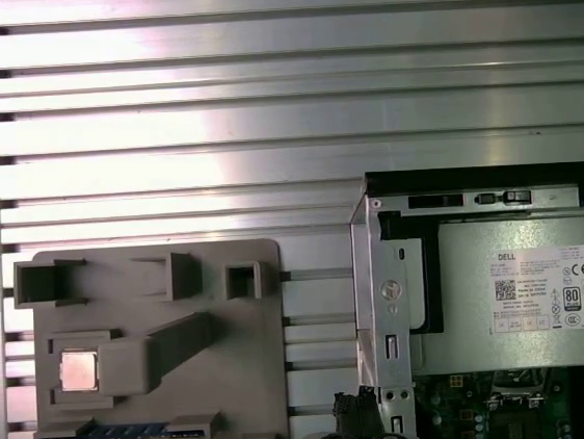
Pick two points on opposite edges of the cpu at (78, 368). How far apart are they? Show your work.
Actual size ≈ 3.3 cm
Edges: (78, 351), (78, 390)
Size in the image = 390 − 351 = 39 px
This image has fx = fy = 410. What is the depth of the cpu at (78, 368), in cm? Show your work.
Depth = focal length × actual size / size in the image = 410 × 3.3 / 39 = 34.7 cm
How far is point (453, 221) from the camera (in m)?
0.208
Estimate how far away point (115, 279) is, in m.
0.361
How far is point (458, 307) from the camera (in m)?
0.207
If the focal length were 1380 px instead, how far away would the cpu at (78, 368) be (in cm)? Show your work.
Depth = focal length × actual size / size in the image = 1380 × 3.3 / 39 = 116.8 cm
